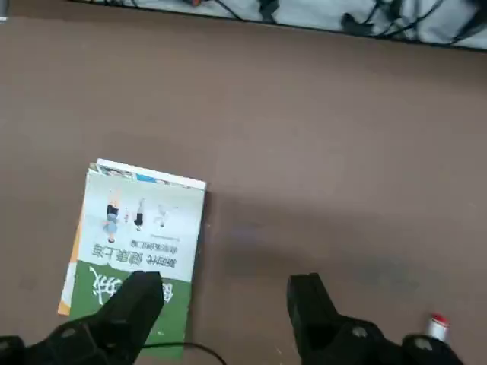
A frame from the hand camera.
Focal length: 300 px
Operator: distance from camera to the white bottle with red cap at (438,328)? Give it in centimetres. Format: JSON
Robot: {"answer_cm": 39}
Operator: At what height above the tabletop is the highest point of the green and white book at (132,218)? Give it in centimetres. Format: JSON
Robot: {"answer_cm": 3}
